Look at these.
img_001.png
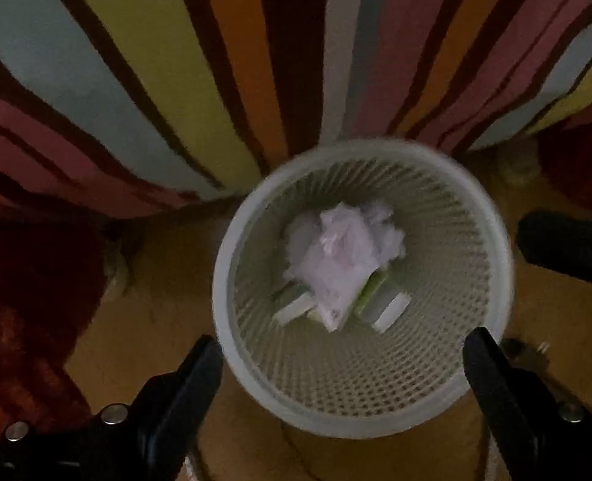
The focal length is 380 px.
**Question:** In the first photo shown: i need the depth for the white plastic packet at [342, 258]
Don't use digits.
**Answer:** Three hundred eighty-four millimetres.

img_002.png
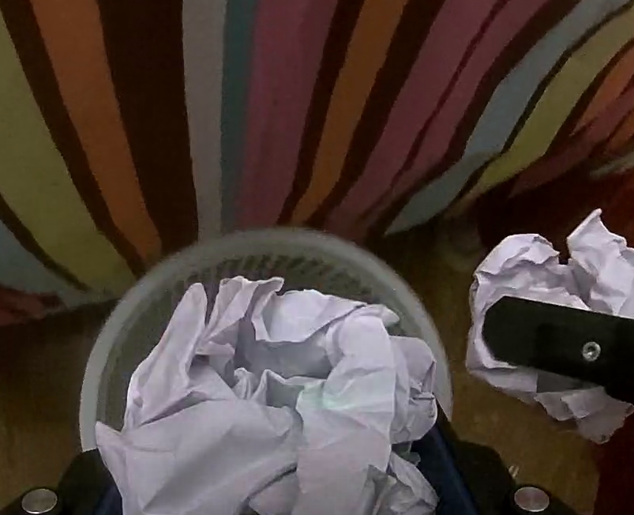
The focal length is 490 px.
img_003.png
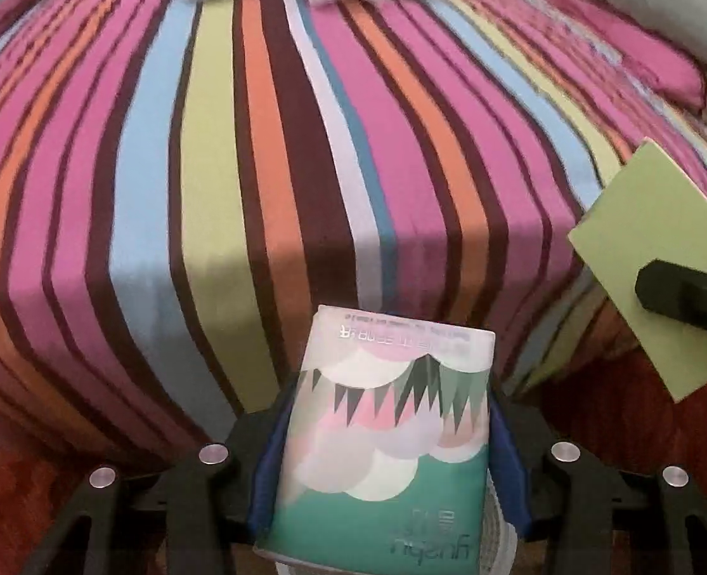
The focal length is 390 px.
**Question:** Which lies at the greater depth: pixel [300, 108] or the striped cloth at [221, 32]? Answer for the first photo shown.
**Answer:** Pixel [300, 108].

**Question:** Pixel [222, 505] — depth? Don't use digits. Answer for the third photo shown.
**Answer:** Sixty-six millimetres.

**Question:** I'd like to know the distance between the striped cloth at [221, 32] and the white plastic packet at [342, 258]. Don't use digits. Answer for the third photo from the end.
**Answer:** Two hundred ninety-one millimetres.

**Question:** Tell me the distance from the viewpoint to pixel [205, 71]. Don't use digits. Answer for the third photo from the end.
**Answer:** One hundred forty millimetres.

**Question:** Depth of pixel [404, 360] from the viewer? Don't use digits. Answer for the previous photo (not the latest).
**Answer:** Ninety-six millimetres.

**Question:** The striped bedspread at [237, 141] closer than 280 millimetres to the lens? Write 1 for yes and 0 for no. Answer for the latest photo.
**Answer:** 1

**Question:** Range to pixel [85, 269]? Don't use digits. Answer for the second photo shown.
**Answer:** Two hundred fifty-three millimetres.

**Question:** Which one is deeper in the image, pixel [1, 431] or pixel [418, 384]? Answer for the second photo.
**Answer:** Pixel [1, 431].

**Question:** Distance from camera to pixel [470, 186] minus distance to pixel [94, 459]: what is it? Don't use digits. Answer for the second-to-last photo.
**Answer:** Two hundred fifty-four millimetres.

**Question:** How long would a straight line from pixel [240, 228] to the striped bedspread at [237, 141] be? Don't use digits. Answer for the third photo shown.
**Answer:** Fifty-four millimetres.

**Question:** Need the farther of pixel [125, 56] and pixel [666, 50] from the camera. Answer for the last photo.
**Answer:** Pixel [666, 50].

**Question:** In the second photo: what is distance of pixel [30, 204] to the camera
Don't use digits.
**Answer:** One hundred seventy-two millimetres.

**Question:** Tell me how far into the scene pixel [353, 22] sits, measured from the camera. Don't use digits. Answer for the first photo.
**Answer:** One hundred twenty-eight millimetres.

